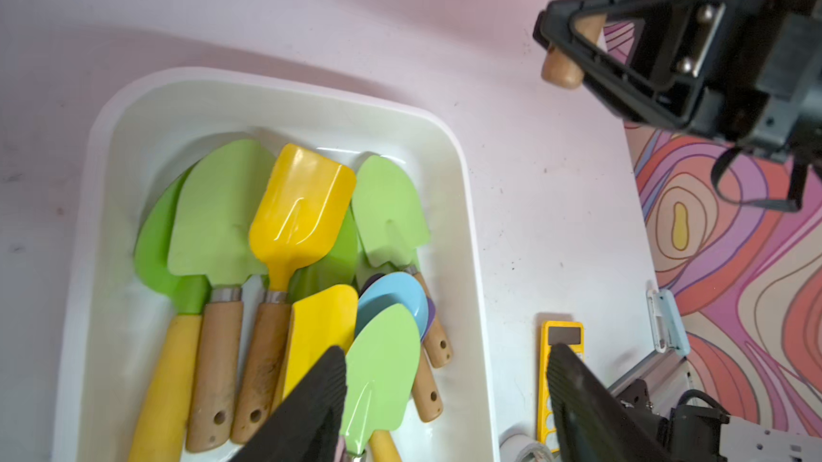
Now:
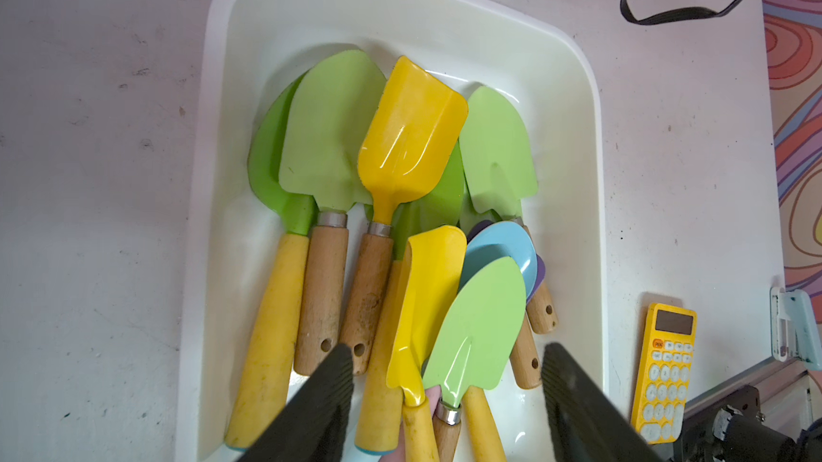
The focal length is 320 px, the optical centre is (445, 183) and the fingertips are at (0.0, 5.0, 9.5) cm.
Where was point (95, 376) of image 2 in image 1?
out of view
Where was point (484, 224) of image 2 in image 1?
[375, 278]
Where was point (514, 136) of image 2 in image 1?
[405, 194]
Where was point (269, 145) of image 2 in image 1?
[158, 234]
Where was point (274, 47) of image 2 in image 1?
[162, 144]
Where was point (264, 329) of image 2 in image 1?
[151, 414]
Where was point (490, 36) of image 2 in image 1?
[371, 118]
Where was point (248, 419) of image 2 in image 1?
out of view
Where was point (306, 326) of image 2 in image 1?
[198, 403]
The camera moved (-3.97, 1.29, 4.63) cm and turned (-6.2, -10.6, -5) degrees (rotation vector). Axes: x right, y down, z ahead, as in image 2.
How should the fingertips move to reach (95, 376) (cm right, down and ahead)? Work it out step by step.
Same point in image 1: out of view, so can't triangulate
Estimated depth ≈ 16.3 cm
Right of the camera ≈ -18.0 cm
Down from the camera ≈ 9.3 cm
From the fingertips = (right, down, depth) − fingertips = (-18.0, 9.3, 16.3) − (0.0, 5.0, 9.5) = (-18.0, 4.3, 6.8) cm
Between the fingers? no
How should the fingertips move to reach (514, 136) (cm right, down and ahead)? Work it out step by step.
Same point in image 1: (405, 194)
Lens distortion: small
Without the rotation = (405, 194) rotated by (6.2, 10.6, 5) degrees = (465, 158)
Disparity in x = 465 − 514 = -49 px
Pixels from centre = 465 − 445 = 20 px
Depth = (focal length × move right − pixels from centre × move ahead) ÷ disparity = (320 × (-3.97) − 20 × 4.63) ÷ (-49) = (-1270.4 − 92.6) ÷ (-49) = -1363 ÷ (-49) = 27.8 cm
Right of the camera ≈ 5.9 cm
Down from the camera ≈ -3.8 cm
From the fingertips = (right, down, depth) − fingertips = (5.9, -3.8, 27.8) − (0.0, 5.0, 9.5) = (5.9, -8.8, 18.3) cm
Between the fingers? no
